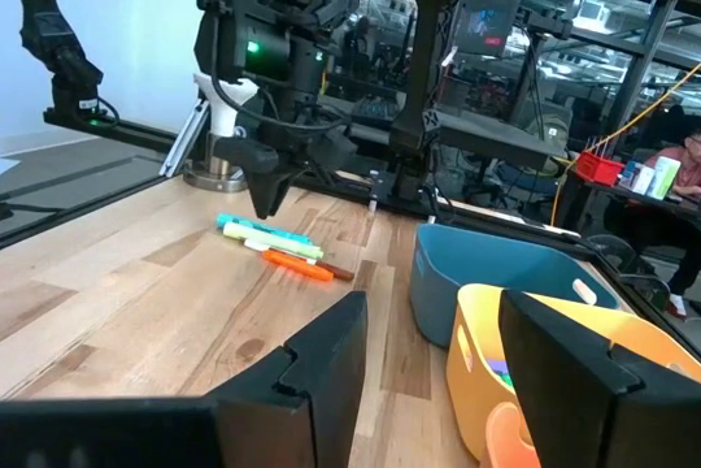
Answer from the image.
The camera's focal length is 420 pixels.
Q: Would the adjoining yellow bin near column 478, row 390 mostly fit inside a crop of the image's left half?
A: no
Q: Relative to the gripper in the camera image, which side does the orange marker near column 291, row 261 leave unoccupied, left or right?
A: right
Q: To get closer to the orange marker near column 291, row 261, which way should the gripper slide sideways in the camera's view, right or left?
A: left
